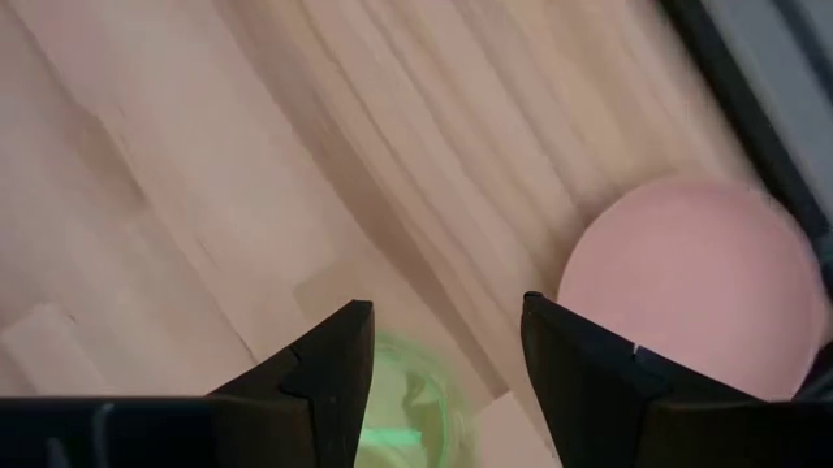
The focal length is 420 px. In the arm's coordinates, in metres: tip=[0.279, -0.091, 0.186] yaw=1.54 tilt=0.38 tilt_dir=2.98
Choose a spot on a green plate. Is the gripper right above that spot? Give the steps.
Green plate: pixel (404, 403)
Where the gripper would land: (414, 264)
Offset right in the image: about -0.008 m
Offset up in the image: about -0.104 m
Image right, in the arm's axes = (cos(yaw), sin(yaw)) = (cos(1.54), sin(1.54)) = (0.031, 1.000)
Image up, in the arm's axes = (-sin(yaw), cos(yaw)) = (-1.000, 0.031)
Move = offset right * image right + offset up * image up = -0.008 * (0.031, 1.000) + (-0.104) * (-1.000, 0.031) = (0.104, -0.011) m
Goal = tip + move = (0.279, -0.091) + (0.104, -0.011) = (0.383, -0.102) m
Length of the move = sqrt(0.104^2 + (-0.011)^2) = 0.105 m
Lined up (within 0.02 m)? 0.105 >= 0.02, so no
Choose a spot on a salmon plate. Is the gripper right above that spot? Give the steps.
Salmon plate: pixel (690, 280)
Where the gripper would land: (414, 264)
Offset right in the image: about 0.223 m
Offset up in the image: about -0.014 m
Image right, in the arm's axes = (cos(yaw), sin(yaw)) = (cos(1.54), sin(1.54)) = (0.031, 1.000)
Image up, in the arm's axes = (-sin(yaw), cos(yaw)) = (-1.000, 0.031)
Move = offset right * image right + offset up * image up = 0.223 * (0.031, 1.000) + (-0.014) * (-1.000, 0.031) = (0.021, 0.223) m
Goal = tip + move = (0.279, -0.091) + (0.021, 0.223) = (0.300, 0.132) m
Length of the move = sqrt(0.021^2 + 0.223^2) = 0.224 m
Lined up (within 0.02 m)? 0.224 >= 0.02, so no
